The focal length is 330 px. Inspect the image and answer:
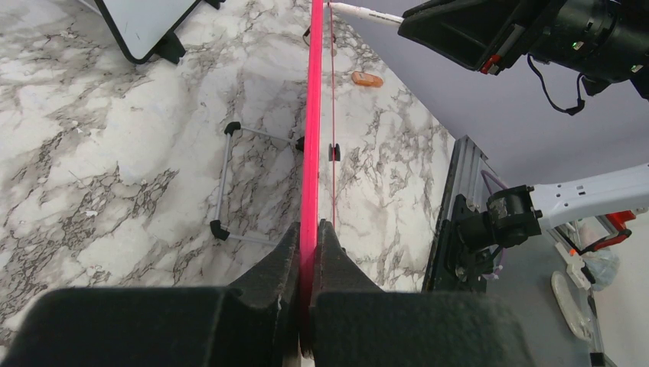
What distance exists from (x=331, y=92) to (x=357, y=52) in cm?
17.3

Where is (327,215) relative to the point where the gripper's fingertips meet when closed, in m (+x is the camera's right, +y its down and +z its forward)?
(0.006, 0.021, 0.315)

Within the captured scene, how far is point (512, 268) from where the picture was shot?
2.321ft

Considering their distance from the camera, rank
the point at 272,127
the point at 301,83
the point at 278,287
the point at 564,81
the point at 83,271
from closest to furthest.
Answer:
1. the point at 278,287
2. the point at 83,271
3. the point at 272,127
4. the point at 301,83
5. the point at 564,81

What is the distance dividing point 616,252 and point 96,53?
4.237 feet

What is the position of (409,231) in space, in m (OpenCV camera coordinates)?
(0.138, 0.074, 0.561)

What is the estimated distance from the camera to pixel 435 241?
590 millimetres

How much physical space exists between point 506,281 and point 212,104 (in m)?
0.640

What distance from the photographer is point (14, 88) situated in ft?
0.987

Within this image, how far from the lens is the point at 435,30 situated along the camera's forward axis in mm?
305

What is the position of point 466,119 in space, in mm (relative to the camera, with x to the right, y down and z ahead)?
(341, -167, 812)

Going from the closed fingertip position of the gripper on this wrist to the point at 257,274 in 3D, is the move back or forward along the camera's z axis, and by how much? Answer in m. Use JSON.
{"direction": "back", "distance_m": 0.063}

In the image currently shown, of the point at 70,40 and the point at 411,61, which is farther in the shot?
the point at 411,61

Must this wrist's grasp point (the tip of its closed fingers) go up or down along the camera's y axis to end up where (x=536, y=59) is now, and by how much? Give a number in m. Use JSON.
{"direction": "up", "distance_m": 0.138}

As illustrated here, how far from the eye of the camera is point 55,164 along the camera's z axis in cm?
29.6

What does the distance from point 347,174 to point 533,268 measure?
21.79 inches

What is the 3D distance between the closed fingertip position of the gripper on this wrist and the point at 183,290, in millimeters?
115

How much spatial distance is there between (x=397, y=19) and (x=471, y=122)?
0.577 metres

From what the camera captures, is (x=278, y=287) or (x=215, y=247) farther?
(x=215, y=247)

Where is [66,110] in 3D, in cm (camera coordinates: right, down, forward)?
(-25.4, -7.5, 31.9)

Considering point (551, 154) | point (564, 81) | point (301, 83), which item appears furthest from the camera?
point (551, 154)

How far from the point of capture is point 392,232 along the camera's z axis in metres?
0.531

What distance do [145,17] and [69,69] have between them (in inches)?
3.75

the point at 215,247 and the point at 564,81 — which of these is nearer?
the point at 215,247

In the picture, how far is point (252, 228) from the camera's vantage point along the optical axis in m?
0.387

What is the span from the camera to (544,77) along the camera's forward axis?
0.687m

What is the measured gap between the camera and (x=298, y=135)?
1.619 ft
